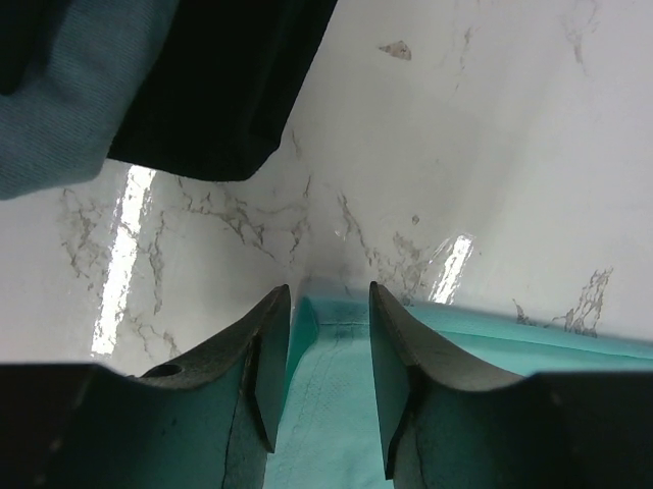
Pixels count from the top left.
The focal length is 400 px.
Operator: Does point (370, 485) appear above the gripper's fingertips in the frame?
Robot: no
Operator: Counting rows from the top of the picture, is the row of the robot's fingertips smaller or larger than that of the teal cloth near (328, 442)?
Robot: smaller
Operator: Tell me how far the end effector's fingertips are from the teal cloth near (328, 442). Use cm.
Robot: 7.6 centimeters
